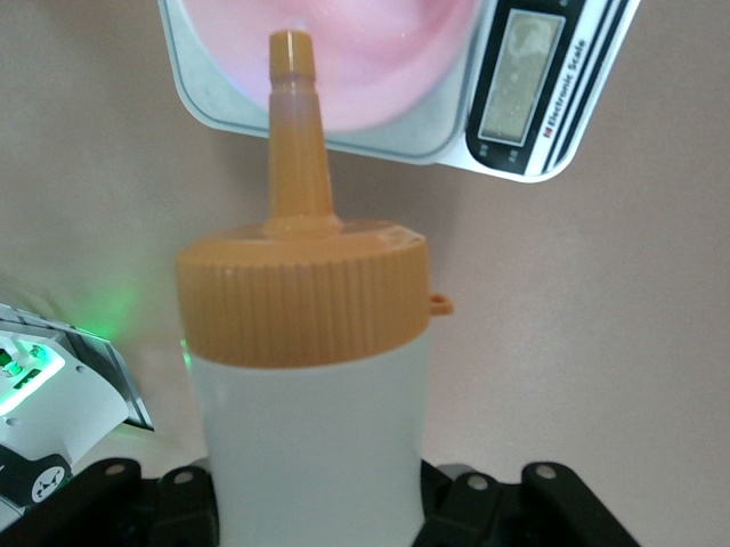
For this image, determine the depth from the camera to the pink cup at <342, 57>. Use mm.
around 194 mm
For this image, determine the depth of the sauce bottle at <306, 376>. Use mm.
around 81 mm
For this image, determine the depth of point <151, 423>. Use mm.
around 599 mm
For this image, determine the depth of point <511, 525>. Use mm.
around 95 mm
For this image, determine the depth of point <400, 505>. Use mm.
around 103 mm
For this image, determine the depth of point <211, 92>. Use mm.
around 219 mm
